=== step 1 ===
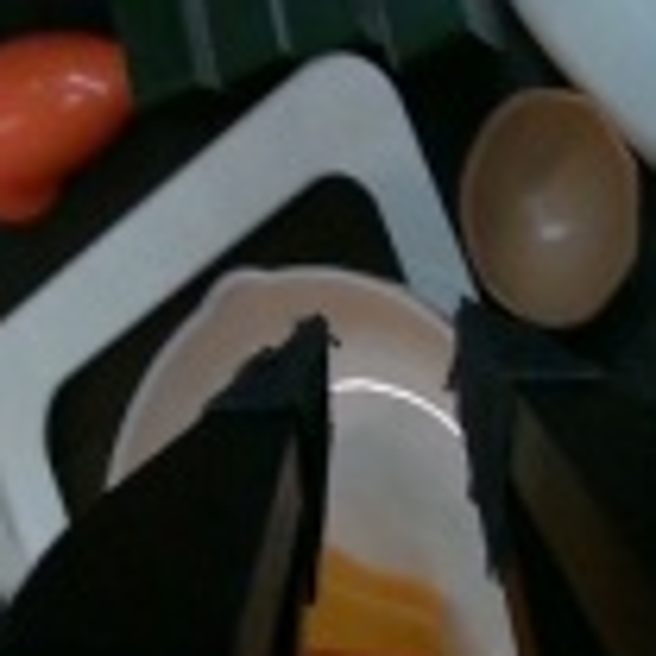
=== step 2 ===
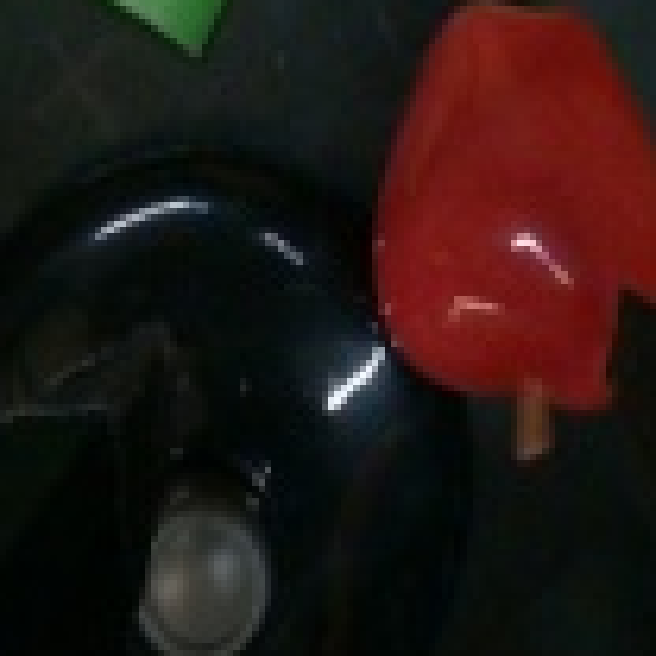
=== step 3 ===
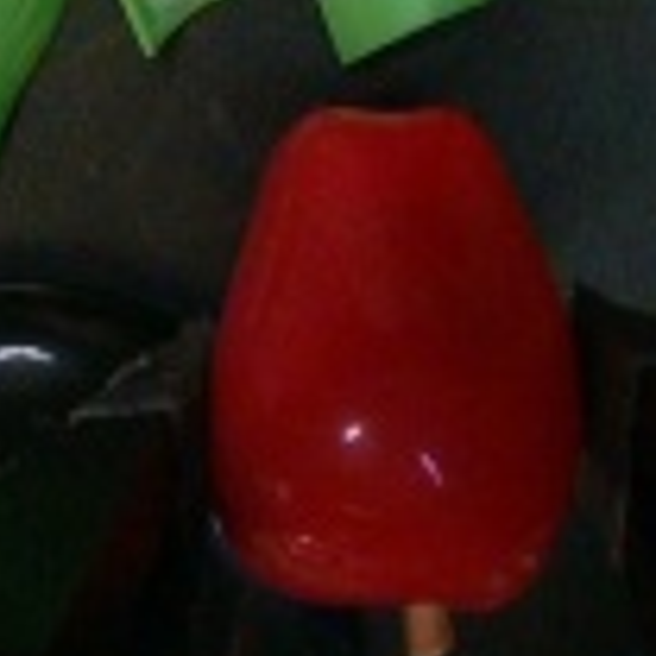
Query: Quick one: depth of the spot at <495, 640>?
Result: 7.2 inches.
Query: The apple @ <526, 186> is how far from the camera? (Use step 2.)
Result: 6.0 inches.
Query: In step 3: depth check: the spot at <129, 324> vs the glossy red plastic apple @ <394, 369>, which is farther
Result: The spot at <129, 324>.
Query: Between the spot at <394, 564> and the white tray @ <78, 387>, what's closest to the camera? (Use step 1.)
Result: The spot at <394, 564>.
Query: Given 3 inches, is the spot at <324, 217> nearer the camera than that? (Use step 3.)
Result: Nope.
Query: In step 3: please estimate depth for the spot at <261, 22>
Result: 5.8 inches.
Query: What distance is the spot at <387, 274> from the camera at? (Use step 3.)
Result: 4.6 inches.
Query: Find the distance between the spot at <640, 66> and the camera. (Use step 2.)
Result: 7.6 inches.
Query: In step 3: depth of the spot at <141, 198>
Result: 6.0 inches.
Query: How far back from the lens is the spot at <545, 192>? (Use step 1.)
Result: 9.8 inches.
